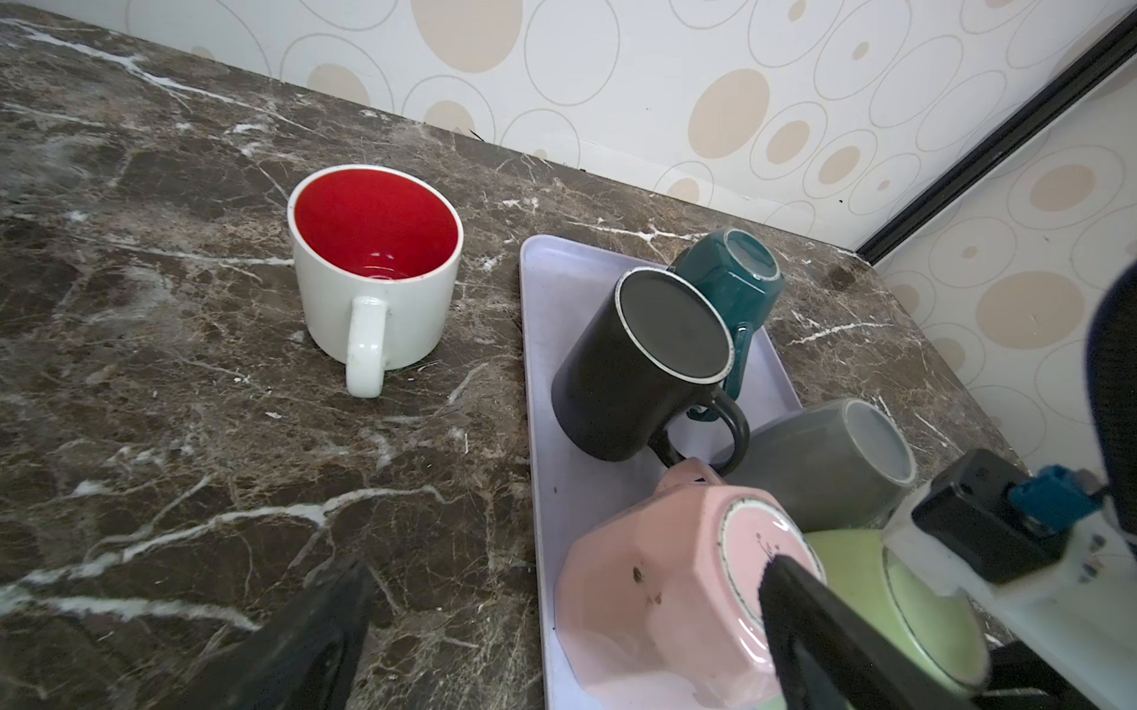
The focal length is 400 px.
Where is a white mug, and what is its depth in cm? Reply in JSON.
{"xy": [373, 223], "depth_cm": 24.8}
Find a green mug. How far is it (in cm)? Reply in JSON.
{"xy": [724, 264], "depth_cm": 26.1}
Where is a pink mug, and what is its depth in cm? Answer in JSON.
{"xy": [661, 632], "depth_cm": 14.2}
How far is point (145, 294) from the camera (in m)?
0.222
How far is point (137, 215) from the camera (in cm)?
24.5
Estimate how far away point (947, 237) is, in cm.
65.3
